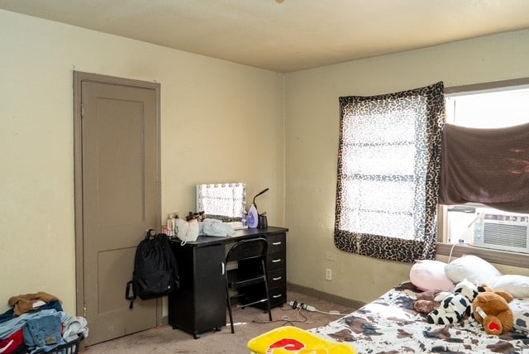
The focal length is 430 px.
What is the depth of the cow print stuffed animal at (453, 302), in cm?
269.9
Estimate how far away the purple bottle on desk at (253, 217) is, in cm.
435.5
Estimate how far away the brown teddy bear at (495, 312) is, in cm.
254.5
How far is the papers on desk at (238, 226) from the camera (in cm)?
427.3
